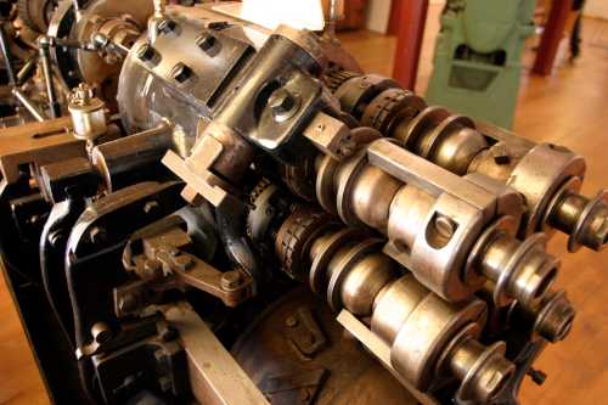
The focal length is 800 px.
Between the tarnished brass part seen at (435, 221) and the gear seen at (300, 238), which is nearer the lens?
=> The tarnished brass part
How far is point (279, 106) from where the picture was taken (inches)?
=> About 36.9 in
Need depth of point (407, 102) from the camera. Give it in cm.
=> About 109.9 cm
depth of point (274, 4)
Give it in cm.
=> About 104.5 cm
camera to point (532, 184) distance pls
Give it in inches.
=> About 35.6 in
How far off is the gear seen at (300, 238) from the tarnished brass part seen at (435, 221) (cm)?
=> About 25.0 cm
